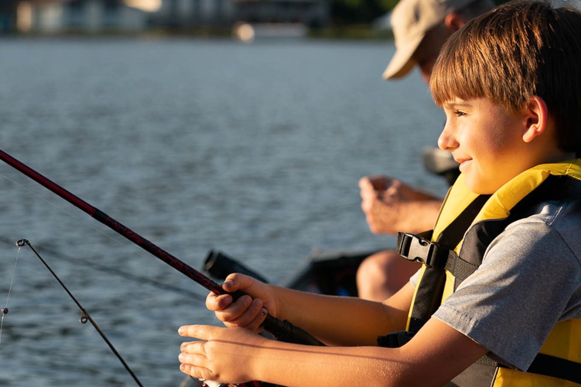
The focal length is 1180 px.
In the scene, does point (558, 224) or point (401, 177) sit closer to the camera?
point (558, 224)

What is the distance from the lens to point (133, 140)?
19305mm

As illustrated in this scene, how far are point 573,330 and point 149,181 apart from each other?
12.5 m

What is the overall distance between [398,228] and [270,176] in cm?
1116

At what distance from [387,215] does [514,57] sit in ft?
5.99

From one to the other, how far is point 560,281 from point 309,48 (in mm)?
73244

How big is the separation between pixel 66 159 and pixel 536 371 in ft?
48.3

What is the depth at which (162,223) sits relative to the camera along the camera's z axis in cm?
1134

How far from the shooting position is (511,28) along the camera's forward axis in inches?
87.1

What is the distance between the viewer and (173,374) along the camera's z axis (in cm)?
636

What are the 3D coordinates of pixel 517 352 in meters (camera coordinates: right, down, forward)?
(0.40, 0.28, 2.13)

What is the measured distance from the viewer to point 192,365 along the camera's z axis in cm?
242

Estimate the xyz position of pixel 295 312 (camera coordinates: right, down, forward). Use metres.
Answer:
(0.01, 0.27, 2.72)

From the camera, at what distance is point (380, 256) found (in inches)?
162

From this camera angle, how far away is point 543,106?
2206 mm

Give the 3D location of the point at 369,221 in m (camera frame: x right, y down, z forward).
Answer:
(0.27, 0.10, 4.11)

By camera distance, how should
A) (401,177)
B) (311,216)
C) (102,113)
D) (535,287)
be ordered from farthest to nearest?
(102,113) → (401,177) → (311,216) → (535,287)

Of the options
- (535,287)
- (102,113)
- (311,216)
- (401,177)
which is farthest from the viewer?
(102,113)

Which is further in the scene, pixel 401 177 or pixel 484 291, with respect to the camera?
pixel 401 177

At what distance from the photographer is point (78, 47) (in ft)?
224

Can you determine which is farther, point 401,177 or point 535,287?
point 401,177

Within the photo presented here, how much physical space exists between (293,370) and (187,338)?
14.6ft

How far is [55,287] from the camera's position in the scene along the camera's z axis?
8.36 metres
